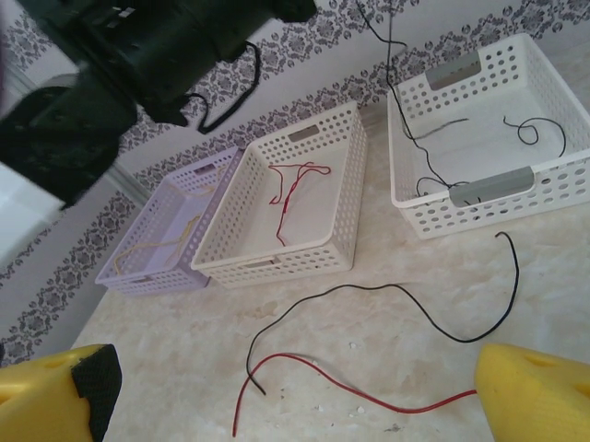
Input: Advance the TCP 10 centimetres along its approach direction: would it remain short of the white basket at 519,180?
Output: yep
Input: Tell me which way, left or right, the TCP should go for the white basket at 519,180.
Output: I'd say right.
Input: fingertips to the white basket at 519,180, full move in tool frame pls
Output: You'd move 22.7 centimetres to the right, 4.4 centimetres down and 27.7 centimetres forward.
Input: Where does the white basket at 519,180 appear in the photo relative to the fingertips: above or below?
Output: The white basket at 519,180 appears above the fingertips in the photo.
